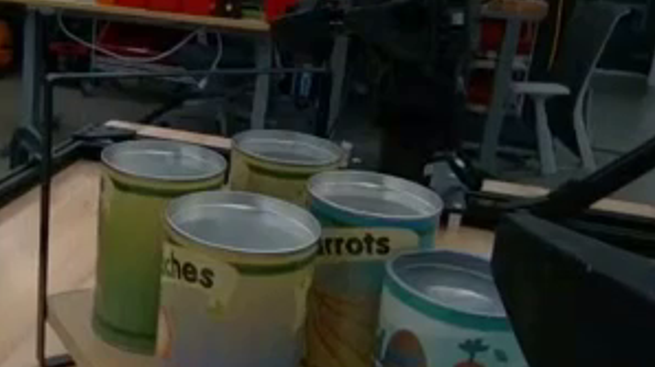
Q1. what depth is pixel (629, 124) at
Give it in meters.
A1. Close to 4.53 m.

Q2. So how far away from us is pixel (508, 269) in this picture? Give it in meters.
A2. About 0.11 m from the camera.

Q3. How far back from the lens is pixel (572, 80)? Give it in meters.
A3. I'd say 3.60 m.

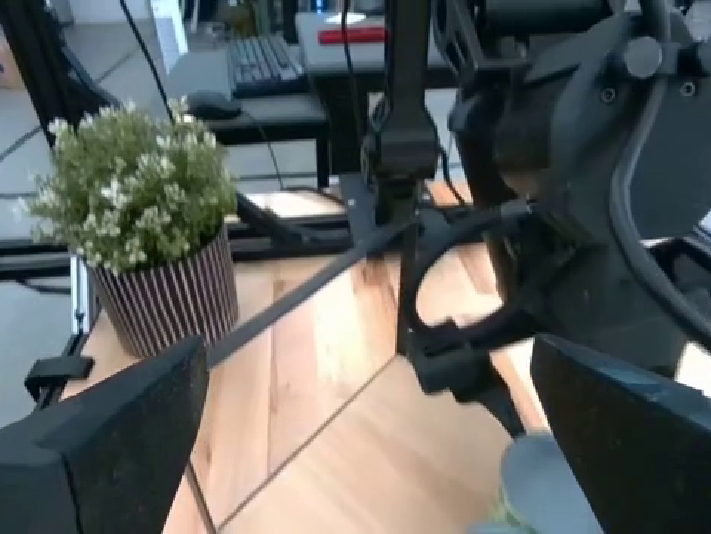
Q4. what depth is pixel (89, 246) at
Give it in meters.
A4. Close to 0.37 m.

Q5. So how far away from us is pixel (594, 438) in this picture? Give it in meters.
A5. About 0.09 m from the camera.

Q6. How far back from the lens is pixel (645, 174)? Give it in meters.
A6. I'd say 0.17 m.

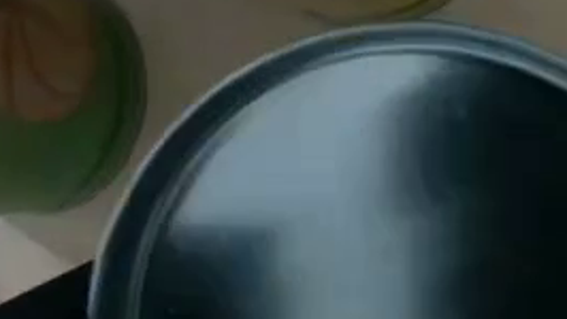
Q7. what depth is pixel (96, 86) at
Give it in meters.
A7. Close to 0.17 m.

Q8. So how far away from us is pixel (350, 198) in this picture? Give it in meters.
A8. About 0.08 m from the camera.

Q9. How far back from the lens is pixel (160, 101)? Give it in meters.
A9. I'd say 0.19 m.

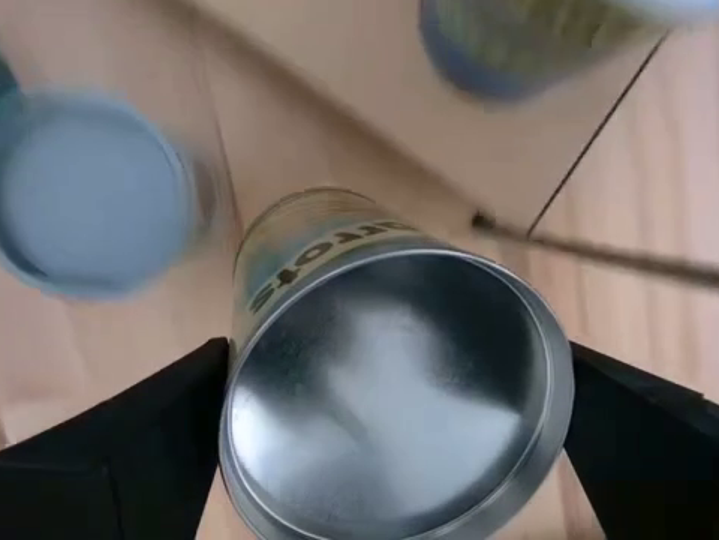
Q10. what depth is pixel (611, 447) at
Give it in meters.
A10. Close to 0.08 m.

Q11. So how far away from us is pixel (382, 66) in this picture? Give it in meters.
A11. About 0.19 m from the camera.

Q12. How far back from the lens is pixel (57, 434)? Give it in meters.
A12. I'd say 0.06 m.

